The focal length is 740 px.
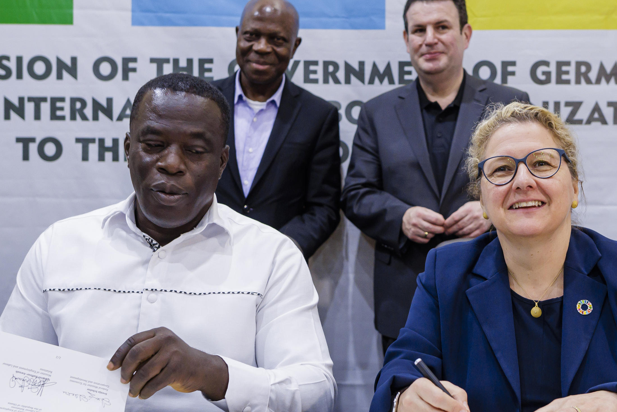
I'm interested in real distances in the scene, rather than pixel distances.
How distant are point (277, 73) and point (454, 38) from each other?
0.73 meters

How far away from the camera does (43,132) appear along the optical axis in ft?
11.0

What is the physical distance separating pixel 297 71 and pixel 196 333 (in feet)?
5.73

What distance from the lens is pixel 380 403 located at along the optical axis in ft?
4.70

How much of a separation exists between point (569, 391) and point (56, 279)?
1245mm

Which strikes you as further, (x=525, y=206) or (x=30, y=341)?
(x=525, y=206)

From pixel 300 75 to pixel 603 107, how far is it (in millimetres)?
1339

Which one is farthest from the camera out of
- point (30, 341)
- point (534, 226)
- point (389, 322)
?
point (389, 322)

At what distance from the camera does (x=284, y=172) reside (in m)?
3.03

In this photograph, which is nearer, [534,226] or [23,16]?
[534,226]

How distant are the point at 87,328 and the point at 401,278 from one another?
143cm

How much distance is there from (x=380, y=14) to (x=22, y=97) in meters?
1.61

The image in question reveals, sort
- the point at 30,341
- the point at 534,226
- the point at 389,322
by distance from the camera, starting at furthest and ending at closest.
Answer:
the point at 389,322 → the point at 534,226 → the point at 30,341

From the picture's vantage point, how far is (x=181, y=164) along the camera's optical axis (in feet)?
6.18

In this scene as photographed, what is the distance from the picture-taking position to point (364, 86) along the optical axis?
3.29 m

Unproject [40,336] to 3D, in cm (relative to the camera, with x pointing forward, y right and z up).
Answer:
(190, -67, -33)

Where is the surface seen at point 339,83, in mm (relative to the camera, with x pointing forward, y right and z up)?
(3295, 139, 543)

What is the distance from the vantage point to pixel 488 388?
1.61 m

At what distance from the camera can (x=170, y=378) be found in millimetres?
1443

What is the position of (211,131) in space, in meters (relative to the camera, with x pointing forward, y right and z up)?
(1.92, -0.25, 0.19)

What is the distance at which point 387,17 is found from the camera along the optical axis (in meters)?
3.26

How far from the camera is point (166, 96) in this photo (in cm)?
191

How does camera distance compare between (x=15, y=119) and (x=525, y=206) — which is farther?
(x=15, y=119)
